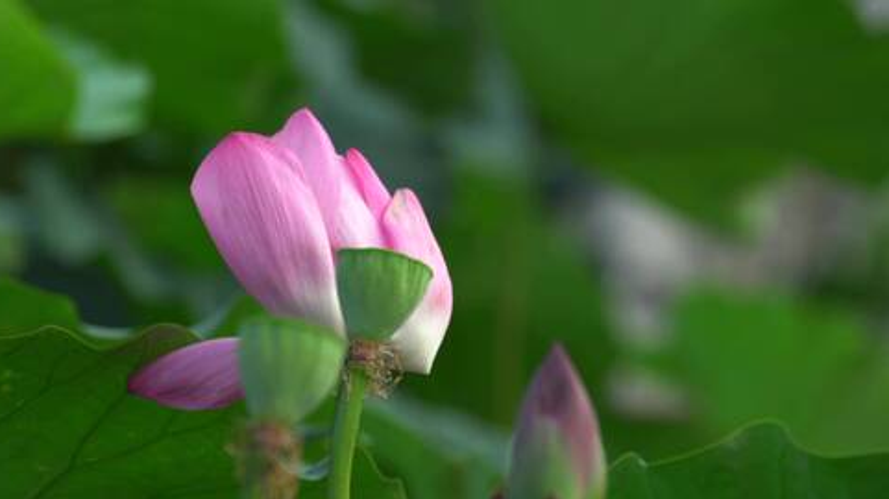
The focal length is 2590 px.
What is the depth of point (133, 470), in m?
1.51
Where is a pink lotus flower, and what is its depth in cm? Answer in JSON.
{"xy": [296, 250], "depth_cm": 128.1}
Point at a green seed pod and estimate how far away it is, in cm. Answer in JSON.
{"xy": [287, 366], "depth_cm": 114.4}
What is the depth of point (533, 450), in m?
1.19
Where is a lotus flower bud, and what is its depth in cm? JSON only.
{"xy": [555, 455], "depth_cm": 118.0}
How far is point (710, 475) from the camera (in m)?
1.45
